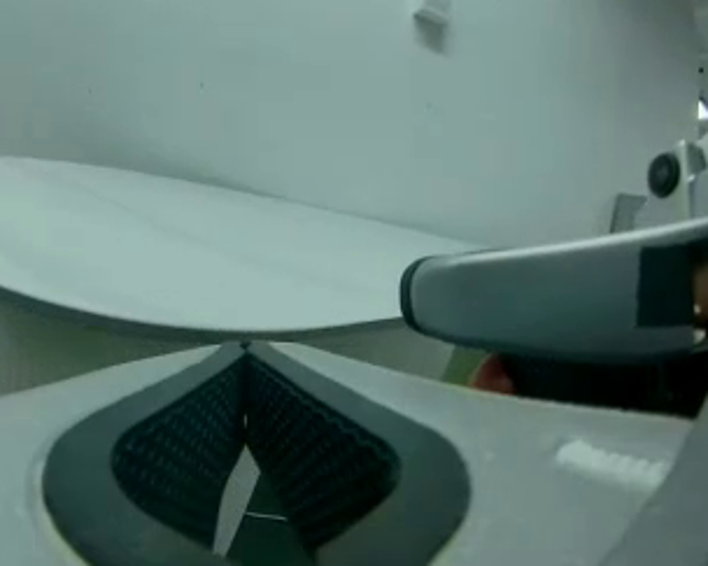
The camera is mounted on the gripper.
**Question:** From the camera, how far is the spot at column 133, row 57?
(A) 96.8 cm
(B) 52.5 cm
**Answer:** (B)

**Question:** The spot at column 571, row 112 further away than the spot at column 210, row 54?
(A) Yes
(B) No
**Answer:** (A)

**Question:** How far is the spot at column 94, row 78 from me, looking through this camera?
(A) 193.5 cm
(B) 50.8 cm
(C) 99.1 cm
**Answer:** (B)

**Question:** Hey, which is nearer the camera, the spot at column 539, row 89 or the spot at column 252, row 98?
(A) the spot at column 539, row 89
(B) the spot at column 252, row 98
**Answer:** (B)

